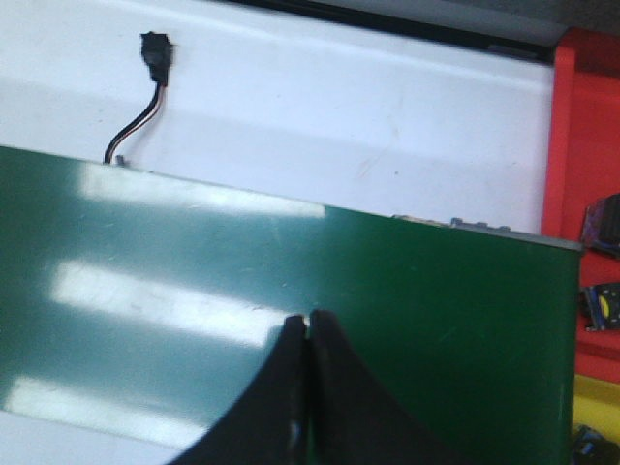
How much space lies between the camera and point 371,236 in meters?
0.273

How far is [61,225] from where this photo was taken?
274 millimetres

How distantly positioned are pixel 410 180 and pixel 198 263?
0.557 feet

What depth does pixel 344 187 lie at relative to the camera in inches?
13.84

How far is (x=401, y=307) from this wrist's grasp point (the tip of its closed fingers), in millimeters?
156

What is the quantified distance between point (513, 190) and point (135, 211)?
26.2 cm

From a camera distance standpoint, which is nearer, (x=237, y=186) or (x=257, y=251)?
(x=257, y=251)

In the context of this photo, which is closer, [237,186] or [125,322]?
[125,322]

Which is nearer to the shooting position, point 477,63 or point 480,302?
point 480,302

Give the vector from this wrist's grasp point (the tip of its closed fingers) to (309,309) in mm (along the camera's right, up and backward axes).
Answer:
(-2, -17, -147)

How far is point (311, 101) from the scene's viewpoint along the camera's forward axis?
1.210 ft

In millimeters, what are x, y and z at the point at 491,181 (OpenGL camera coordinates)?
(136, 29, -352)

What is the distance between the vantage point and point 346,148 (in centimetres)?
35.9

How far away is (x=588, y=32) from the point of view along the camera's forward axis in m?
0.333

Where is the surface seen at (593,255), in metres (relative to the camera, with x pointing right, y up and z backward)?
(0.199, -0.024, -0.335)

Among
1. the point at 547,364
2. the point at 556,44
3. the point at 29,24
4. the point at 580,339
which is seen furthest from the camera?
the point at 29,24

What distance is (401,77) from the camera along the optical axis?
37.4 cm

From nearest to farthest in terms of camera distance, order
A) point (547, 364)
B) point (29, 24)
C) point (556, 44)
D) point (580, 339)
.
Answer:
1. point (547, 364)
2. point (580, 339)
3. point (556, 44)
4. point (29, 24)

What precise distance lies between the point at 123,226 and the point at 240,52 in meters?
0.180

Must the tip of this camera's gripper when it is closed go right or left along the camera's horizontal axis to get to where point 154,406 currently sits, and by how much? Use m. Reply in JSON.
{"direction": "left", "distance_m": 0.083}

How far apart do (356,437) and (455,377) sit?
0.689 feet

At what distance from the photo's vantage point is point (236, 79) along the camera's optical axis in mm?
373

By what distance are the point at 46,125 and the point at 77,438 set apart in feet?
0.735

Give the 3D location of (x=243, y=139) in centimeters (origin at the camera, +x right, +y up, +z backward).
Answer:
(-4.8, 6.2, -36.1)

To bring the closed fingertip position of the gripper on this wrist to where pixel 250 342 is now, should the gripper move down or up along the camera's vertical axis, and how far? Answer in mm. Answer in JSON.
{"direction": "down", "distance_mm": 34}

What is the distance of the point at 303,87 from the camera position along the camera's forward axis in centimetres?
37.2

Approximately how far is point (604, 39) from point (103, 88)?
0.367 metres
